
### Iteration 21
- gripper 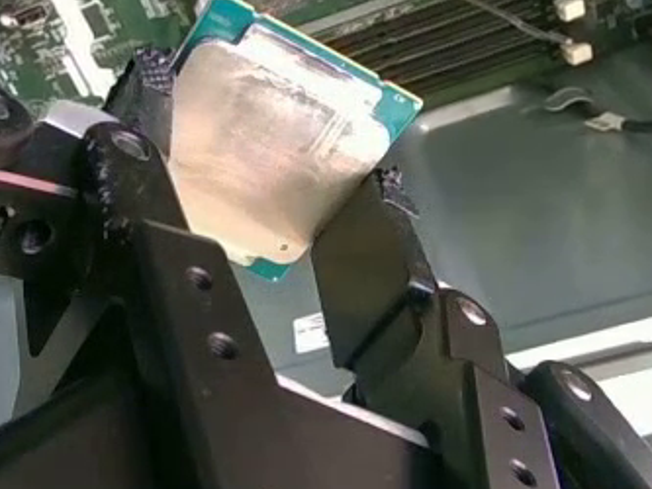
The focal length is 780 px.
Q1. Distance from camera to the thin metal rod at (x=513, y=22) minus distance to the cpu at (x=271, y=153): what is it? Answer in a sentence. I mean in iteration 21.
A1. The difference in camera distance, the thin metal rod at (x=513, y=22) minus the cpu at (x=271, y=153), is 17.6 centimeters.


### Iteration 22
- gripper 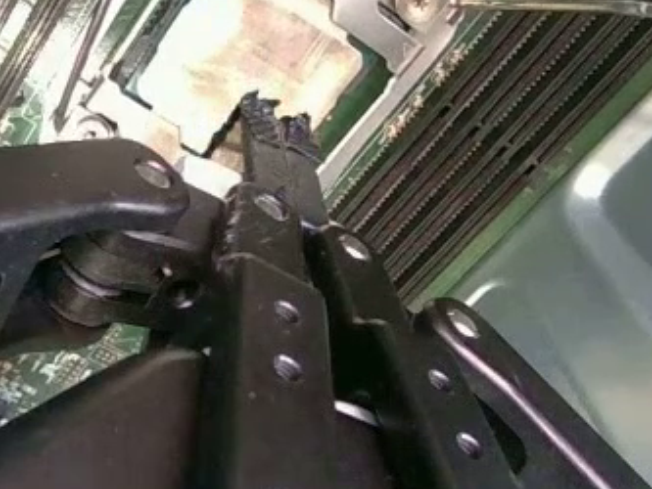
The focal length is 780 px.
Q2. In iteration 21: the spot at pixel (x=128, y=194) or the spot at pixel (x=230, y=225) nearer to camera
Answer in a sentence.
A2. The nearer to the camera, of the spot at pixel (x=128, y=194) and the spot at pixel (x=230, y=225), is the spot at pixel (x=128, y=194).

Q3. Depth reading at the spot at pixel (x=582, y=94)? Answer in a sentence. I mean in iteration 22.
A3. The spot at pixel (x=582, y=94) sits 20.6 centimeters from the camera.

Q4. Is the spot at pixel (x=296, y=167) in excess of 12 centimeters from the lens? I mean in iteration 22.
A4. yes

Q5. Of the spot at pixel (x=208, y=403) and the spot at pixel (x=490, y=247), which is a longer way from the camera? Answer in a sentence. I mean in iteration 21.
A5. Of the spot at pixel (x=208, y=403) and the spot at pixel (x=490, y=247), the one with the larger depth is the spot at pixel (x=490, y=247).

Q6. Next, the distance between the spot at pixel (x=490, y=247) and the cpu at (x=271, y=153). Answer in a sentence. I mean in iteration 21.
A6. The distance separating the spot at pixel (x=490, y=247) and the cpu at (x=271, y=153) is roughly 15.0 centimeters.

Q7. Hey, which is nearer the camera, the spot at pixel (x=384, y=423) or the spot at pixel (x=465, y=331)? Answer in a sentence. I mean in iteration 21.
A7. Comparing how far the spot at pixel (x=384, y=423) and the spot at pixel (x=465, y=331) are from the camera, the nearer is the spot at pixel (x=384, y=423).

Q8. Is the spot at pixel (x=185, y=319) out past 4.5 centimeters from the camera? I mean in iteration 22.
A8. yes

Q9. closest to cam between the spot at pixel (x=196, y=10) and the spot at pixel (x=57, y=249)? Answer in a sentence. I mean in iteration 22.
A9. For the spot at pixel (x=196, y=10) versus the spot at pixel (x=57, y=249), closer to the camera is the spot at pixel (x=57, y=249).

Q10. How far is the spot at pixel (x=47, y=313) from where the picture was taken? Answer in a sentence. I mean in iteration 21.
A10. From where the picture was taken, the spot at pixel (x=47, y=313) is about 10.3 centimeters away.

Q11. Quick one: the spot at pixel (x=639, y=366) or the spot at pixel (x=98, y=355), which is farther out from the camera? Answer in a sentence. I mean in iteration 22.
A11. Looking at the spot at pixel (x=98, y=355) and the spot at pixel (x=639, y=366), the one further back is the spot at pixel (x=98, y=355).

